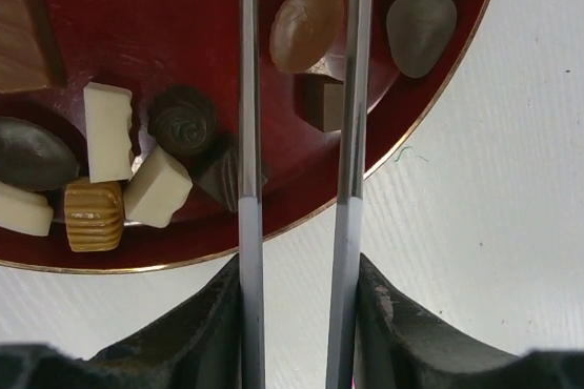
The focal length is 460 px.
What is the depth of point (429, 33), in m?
0.18
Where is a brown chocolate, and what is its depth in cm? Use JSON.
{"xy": [8, 16], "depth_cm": 15.3}
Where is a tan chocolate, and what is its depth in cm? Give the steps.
Position in the image: (93, 200)
Opposite edges: (94, 183), (94, 250)
Size in pixels = 250 - 183 = 67 px
Actual size ~ 2.7 cm
Depth = focal length * actual size / size in pixels = 460 * 2.7 / 67 = 18.5 cm
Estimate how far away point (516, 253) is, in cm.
26.6
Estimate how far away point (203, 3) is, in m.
0.18
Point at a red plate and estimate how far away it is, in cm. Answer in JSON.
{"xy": [142, 6], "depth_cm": 17.5}
